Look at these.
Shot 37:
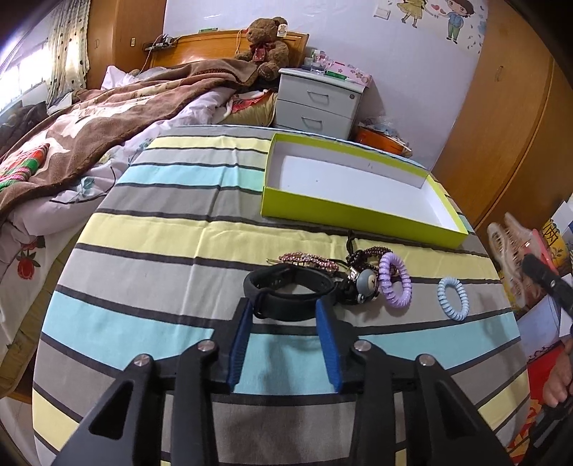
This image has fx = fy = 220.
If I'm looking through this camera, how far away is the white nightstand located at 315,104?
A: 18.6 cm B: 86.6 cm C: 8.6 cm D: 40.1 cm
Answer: B
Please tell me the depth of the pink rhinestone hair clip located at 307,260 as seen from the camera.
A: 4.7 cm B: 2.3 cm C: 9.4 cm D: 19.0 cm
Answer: D
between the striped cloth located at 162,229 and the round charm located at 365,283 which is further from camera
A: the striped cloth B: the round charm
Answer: A
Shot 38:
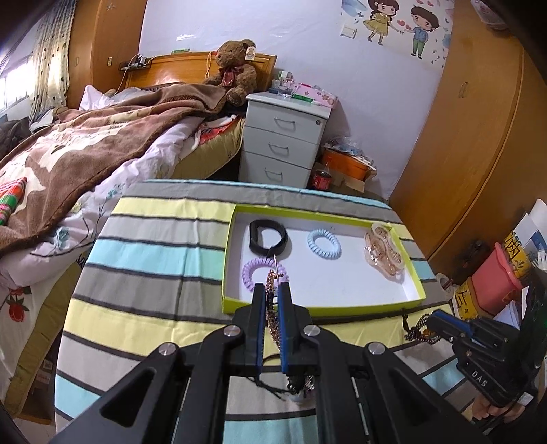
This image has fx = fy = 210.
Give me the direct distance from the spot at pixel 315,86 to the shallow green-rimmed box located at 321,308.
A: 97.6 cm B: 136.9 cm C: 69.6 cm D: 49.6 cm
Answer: B
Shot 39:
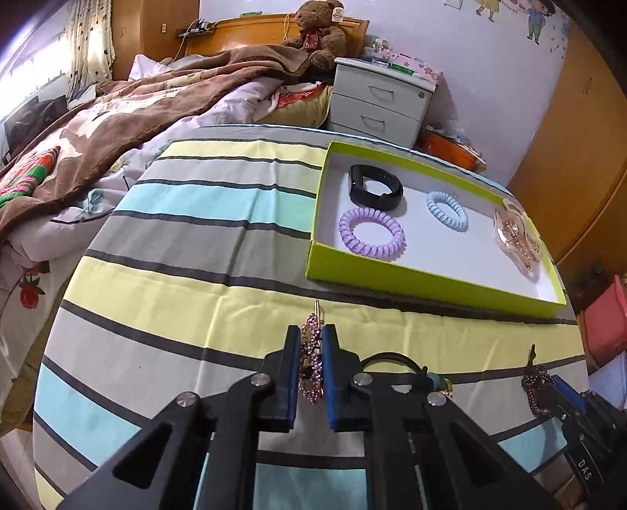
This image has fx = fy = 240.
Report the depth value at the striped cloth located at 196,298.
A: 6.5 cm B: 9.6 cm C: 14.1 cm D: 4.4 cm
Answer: C
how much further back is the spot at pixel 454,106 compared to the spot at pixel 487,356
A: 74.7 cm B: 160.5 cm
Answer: A
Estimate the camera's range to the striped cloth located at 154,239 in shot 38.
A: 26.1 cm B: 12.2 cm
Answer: A
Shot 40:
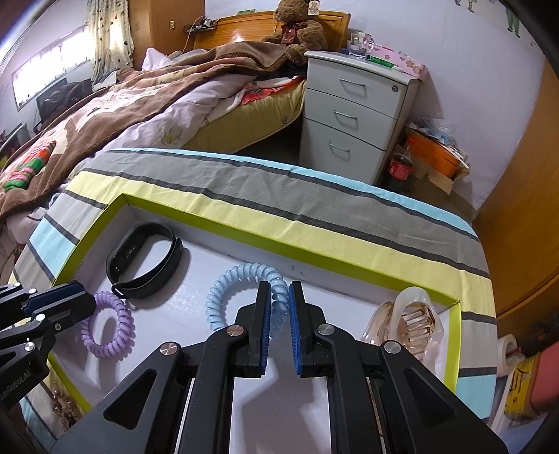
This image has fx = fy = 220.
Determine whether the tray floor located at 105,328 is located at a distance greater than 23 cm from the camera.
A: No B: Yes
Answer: A
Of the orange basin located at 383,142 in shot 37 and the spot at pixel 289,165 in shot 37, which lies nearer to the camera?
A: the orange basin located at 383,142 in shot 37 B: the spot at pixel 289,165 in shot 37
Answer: B
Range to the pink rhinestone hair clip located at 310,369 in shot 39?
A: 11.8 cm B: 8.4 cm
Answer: A
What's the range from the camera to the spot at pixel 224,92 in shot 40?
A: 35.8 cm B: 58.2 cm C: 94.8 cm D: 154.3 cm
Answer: B
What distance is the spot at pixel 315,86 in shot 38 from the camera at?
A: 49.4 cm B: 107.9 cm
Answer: B
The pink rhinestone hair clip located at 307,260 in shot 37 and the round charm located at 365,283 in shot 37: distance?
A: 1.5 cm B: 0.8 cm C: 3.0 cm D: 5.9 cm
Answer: D
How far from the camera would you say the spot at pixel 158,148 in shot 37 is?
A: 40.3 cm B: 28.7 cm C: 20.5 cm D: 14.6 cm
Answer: B
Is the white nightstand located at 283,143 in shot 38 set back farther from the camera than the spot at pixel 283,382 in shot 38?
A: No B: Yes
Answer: B
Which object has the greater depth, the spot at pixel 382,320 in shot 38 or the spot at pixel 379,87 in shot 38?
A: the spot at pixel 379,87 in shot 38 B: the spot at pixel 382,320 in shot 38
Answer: A
